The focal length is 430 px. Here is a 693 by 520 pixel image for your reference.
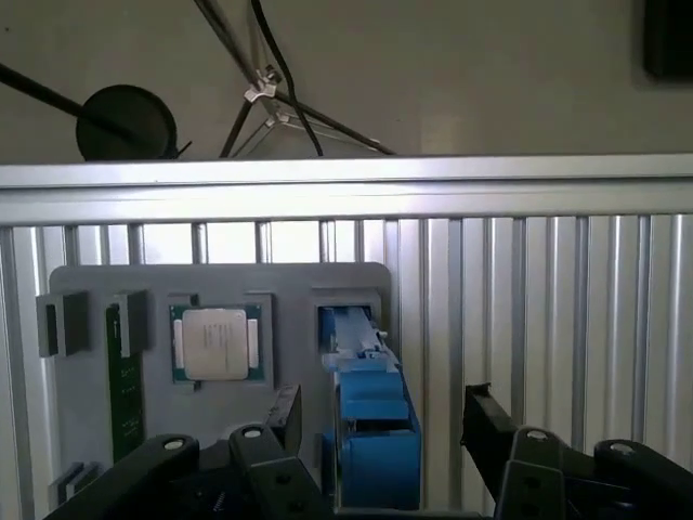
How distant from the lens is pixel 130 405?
0.253 m

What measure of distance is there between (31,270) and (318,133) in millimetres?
906

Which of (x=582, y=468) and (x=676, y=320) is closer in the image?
(x=582, y=468)

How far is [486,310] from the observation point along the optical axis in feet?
0.918

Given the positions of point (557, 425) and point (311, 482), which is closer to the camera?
point (311, 482)

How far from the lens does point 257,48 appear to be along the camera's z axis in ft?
3.601

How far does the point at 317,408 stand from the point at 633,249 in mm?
233

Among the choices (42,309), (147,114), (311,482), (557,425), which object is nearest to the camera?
(311,482)

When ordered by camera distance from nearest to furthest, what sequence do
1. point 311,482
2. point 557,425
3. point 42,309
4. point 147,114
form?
point 311,482 → point 42,309 → point 557,425 → point 147,114

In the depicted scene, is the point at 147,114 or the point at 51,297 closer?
the point at 51,297

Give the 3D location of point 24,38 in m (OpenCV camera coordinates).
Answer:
(-0.816, -0.576, 1.077)

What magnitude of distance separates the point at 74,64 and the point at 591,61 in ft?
4.378

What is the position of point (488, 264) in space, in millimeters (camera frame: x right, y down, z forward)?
(93, -1, 280)

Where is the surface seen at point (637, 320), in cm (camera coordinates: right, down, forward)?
(19.5, 3.6, 28.5)

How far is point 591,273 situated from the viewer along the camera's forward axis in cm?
28.2

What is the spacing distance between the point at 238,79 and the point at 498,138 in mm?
684

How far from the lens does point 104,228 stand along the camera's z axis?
27.1 centimetres

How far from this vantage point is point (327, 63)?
1099 millimetres

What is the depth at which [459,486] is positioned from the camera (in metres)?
0.280

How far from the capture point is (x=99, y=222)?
0.270m

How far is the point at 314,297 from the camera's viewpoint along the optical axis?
257 millimetres

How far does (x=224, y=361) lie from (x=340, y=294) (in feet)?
0.260

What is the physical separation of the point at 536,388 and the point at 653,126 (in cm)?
115.5
